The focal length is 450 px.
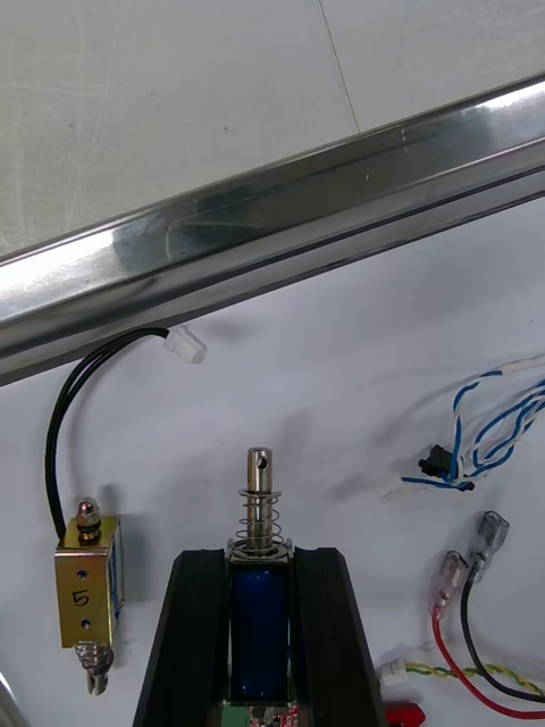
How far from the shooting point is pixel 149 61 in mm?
106

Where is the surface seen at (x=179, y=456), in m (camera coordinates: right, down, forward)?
(-0.023, 0.029, 0.125)

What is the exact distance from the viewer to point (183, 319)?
118mm

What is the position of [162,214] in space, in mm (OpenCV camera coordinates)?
(-19, -26, 84)

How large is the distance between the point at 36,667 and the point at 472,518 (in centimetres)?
14.1

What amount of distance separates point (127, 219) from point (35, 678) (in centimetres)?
14.1

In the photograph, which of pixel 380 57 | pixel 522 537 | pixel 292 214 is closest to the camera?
pixel 292 214

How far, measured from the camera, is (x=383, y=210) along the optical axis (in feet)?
0.311

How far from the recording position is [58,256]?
3.27 inches

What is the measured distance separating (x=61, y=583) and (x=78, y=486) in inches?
0.95

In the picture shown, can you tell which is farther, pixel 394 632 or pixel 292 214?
pixel 394 632

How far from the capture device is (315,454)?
12.9 centimetres

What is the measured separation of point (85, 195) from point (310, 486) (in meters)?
0.100

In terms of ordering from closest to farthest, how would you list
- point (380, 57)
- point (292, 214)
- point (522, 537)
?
point (292, 214) → point (380, 57) → point (522, 537)

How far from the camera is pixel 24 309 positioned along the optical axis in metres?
0.084

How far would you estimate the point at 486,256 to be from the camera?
12.3 cm

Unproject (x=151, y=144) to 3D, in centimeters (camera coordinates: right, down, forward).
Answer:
(-2.7, -5.2, 11.0)

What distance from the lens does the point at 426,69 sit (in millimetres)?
113

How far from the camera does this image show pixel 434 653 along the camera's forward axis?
0.148m

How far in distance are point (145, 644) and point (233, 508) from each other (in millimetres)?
53

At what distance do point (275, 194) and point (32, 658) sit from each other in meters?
0.149

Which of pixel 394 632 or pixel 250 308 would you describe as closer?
pixel 250 308

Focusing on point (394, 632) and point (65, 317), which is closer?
point (65, 317)
